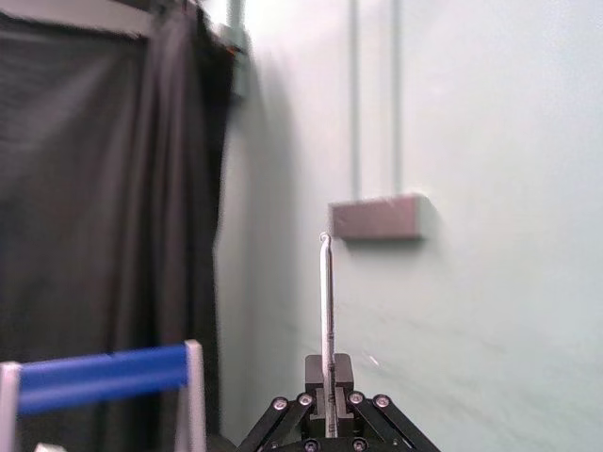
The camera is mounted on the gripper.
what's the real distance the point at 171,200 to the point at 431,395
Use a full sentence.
The direct distance between the point at 171,200 and the point at 431,395 works out to 81.9 cm.
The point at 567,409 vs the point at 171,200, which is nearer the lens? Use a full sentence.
Of the two, the point at 567,409 and the point at 171,200, the one nearest the camera is the point at 567,409.
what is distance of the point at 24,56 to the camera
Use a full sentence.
Seen from the camera, the point at 24,56 lies at a depth of 116.0 cm.
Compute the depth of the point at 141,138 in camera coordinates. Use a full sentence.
The estimated depth of the point at 141,138 from the camera is 115.9 cm.
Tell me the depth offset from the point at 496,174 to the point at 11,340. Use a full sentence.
Measured from the camera, the point at 11,340 sits behind the point at 496,174 by 46.4 cm.
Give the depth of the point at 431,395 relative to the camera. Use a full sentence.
The point at 431,395 lies at roughly 75.0 cm from the camera.
